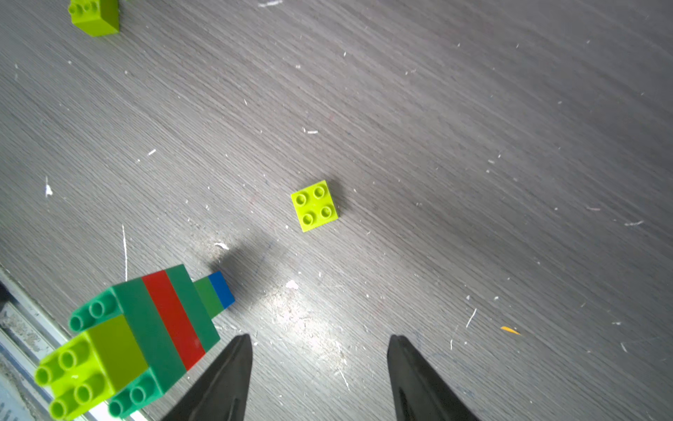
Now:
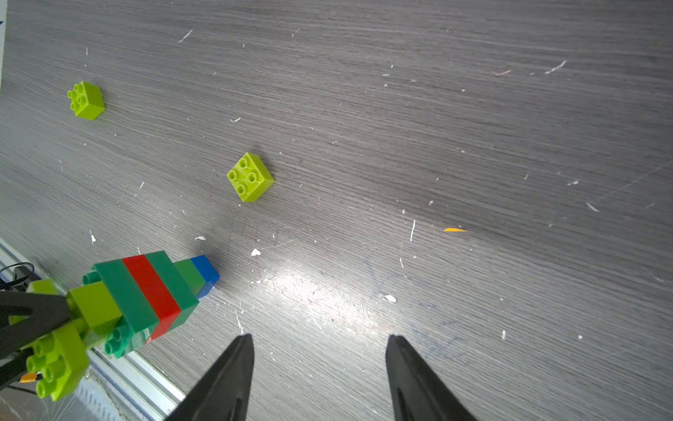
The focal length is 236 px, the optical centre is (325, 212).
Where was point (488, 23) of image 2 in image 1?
[594, 161]
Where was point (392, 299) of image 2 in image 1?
hidden
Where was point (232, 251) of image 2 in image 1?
[261, 273]
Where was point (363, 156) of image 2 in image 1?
[444, 230]
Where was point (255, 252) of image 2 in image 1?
[291, 284]
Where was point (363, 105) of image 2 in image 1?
[459, 181]
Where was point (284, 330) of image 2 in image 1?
[304, 374]
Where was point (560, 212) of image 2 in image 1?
[600, 343]
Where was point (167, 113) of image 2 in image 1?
[216, 82]
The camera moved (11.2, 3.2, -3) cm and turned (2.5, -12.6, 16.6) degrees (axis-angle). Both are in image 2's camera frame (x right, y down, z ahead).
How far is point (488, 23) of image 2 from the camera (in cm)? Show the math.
In image 1: (594, 161)
Lens distortion: small, but non-square pixels can throw off triangulation
Estimated depth ≈ 17.0 cm
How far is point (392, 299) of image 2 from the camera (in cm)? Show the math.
In image 1: hidden, so can't triangulate
Estimated depth ≈ 20.0 cm
